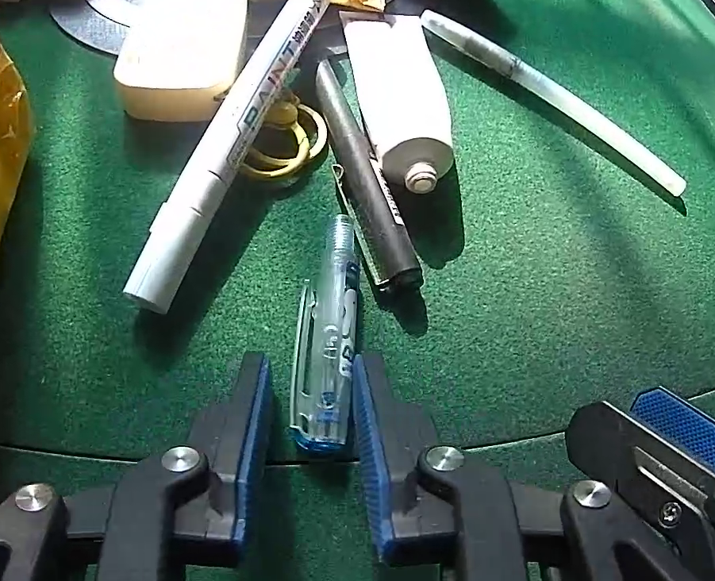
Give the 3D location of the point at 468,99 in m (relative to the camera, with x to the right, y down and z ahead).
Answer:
(0.047, -0.076, 0.185)

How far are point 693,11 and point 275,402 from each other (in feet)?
1.399

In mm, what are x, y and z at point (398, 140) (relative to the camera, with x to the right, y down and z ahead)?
(13, -45, 144)

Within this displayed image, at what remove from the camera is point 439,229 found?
157mm

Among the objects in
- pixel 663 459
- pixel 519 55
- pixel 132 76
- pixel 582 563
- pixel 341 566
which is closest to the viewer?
pixel 582 563

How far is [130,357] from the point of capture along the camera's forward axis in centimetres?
12.5

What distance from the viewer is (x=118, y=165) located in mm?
148

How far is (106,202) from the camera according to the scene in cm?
14.2

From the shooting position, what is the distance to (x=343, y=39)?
18.7 centimetres

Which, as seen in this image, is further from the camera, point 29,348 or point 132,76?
point 132,76

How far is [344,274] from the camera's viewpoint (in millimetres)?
137

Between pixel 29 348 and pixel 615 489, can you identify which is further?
pixel 29 348

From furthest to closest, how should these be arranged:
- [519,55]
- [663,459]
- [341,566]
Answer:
[519,55] → [341,566] → [663,459]

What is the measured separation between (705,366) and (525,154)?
112 mm

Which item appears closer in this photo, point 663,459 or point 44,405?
point 663,459

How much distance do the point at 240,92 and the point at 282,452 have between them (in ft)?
0.354

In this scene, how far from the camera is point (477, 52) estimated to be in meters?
0.190

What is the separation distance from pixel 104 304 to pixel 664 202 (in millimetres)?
220

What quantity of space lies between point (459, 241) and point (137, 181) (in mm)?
108

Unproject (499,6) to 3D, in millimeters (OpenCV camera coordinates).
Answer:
(79, -147, 221)

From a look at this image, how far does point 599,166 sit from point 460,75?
71 millimetres

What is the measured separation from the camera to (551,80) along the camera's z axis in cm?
18.6

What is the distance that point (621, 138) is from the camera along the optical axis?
7.17 inches
